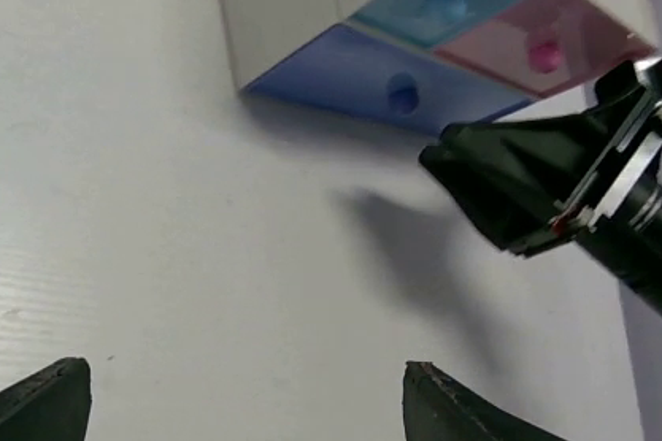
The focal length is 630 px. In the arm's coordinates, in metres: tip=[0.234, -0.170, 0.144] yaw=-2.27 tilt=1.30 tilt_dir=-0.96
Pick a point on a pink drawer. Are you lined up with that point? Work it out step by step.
Pink drawer: pixel (554, 40)
Spot straight below the gripper: (17, 424)
Offset right in the image ≈ 0.230 m
Offset up in the image ≈ 0.233 m
Image right, in the arm's axes = (cos(yaw), sin(yaw)) = (cos(-2.27), sin(-2.27)) = (-0.644, -0.765)
Image up, in the arm's axes = (-sin(yaw), cos(yaw)) = (0.765, -0.644)
Move = offset right × image right + offset up × image up = 0.230 × (-0.644, -0.765) + 0.233 × (0.765, -0.644) = (0.030, -0.326) m
Goal = tip + move = (0.234, -0.170) + (0.030, -0.326) = (0.264, -0.496) m
Distance to move = √(0.030² + (-0.326)²) = 0.327 m
Lined up (within 0.02 m)? 0.327 ≥ 0.02, so no
